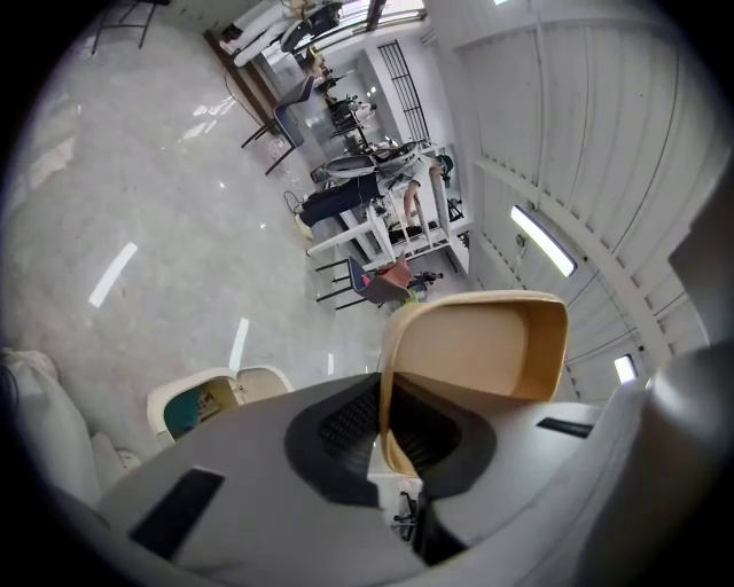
The image puts the spot at pixel (235, 240) at a depth of 862mm.
In the real scene, the spot at pixel (231, 180) and the spot at pixel (221, 334) are separated by 1057mm, point to point.
The spot at pixel (275, 222) is at a depth of 1271mm.
The distance of the spot at pixel (254, 352) from the spot at pixel (240, 292) is about 334mm.
Between the spot at pixel (254, 352) and the spot at pixel (287, 261), the one closer to the camera is the spot at pixel (254, 352).
